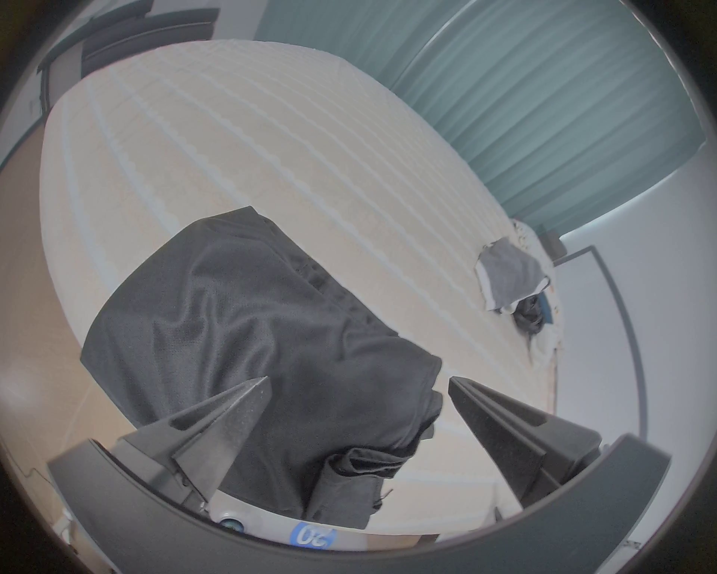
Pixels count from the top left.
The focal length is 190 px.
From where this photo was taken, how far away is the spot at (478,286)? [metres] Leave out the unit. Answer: 0.397
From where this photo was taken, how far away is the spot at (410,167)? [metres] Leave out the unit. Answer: 0.426
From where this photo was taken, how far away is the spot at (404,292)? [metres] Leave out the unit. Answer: 0.263
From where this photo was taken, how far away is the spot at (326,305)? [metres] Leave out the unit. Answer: 0.184
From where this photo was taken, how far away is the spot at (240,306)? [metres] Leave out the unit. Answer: 0.143
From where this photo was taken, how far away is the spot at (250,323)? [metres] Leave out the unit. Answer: 0.143
